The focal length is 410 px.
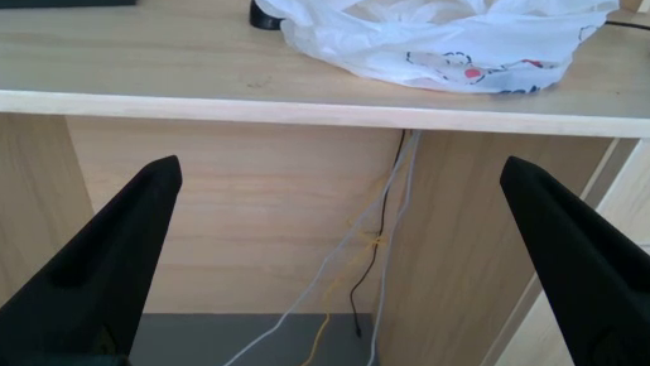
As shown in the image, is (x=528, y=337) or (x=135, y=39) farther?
(x=528, y=337)

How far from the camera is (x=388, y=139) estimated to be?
0.858 m

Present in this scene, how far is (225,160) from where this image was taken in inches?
34.05

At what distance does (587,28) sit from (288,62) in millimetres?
276

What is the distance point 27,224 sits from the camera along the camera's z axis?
27.44 inches

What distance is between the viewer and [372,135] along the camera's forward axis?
847 mm

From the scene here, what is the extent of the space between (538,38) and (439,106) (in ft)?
0.355

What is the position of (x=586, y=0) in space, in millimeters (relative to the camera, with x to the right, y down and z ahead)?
(252, -176, 407)

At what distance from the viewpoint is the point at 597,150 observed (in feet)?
1.334

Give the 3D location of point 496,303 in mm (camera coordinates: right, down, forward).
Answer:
(233, 165, 571)

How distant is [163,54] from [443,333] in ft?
2.064

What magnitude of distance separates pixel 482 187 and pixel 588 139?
197mm

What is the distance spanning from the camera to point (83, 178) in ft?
2.872

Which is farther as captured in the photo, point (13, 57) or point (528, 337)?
point (528, 337)

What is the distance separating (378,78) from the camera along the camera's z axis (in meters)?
0.367

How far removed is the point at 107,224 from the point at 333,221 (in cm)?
90.4

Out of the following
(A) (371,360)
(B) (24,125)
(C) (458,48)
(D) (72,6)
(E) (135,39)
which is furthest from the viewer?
(A) (371,360)

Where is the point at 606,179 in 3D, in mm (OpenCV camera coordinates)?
(269, -3, 404)

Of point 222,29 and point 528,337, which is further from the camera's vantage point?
point 528,337

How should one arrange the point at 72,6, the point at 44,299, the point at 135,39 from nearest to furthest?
1. the point at 44,299
2. the point at 135,39
3. the point at 72,6

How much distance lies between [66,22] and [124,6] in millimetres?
77

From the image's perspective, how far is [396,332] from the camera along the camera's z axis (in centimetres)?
97.6

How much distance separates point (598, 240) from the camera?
0.099 metres
